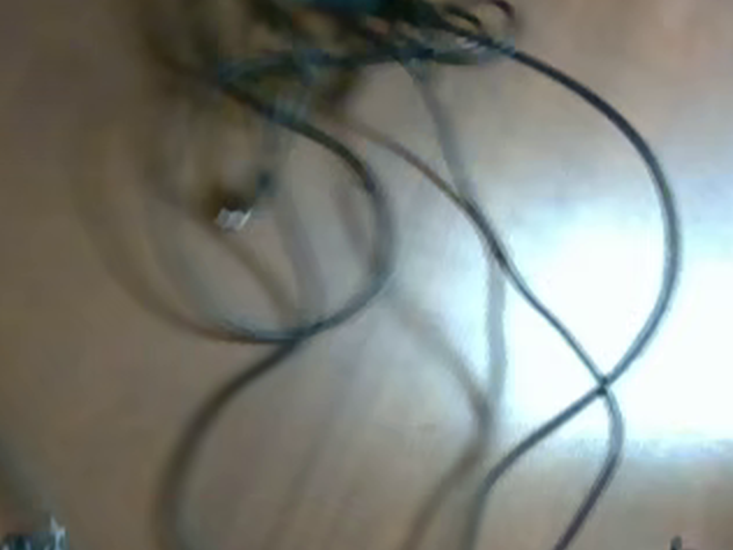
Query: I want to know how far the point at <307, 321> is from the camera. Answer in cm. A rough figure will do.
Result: 30
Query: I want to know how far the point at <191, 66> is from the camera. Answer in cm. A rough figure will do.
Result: 30
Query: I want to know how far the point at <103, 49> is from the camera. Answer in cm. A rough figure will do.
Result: 29
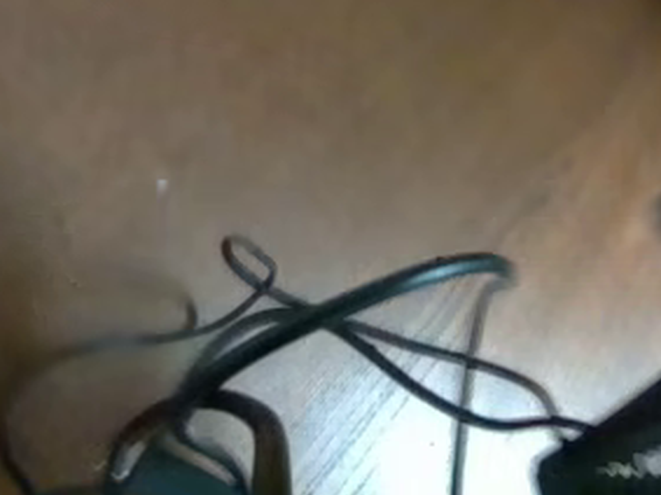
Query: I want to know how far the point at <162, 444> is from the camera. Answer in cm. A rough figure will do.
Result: 31
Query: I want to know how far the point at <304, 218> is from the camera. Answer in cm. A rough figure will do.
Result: 39
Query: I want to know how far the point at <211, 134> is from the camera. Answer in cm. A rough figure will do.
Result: 37
